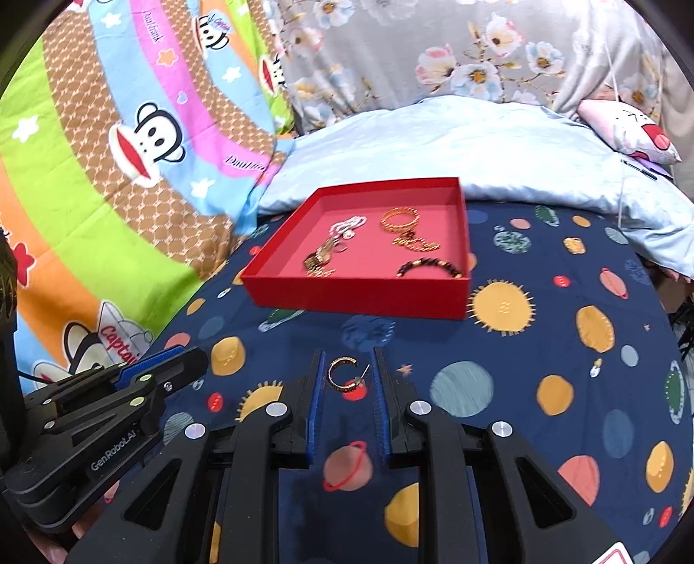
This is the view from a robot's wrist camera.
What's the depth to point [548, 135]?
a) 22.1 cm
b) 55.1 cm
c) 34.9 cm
b
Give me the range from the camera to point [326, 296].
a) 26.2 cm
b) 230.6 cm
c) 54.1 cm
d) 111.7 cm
a
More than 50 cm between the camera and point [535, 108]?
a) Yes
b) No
a
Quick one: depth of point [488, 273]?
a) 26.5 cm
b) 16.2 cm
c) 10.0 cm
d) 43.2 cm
a
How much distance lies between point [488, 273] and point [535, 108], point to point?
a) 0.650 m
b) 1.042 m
b
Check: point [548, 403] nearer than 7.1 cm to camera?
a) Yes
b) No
b
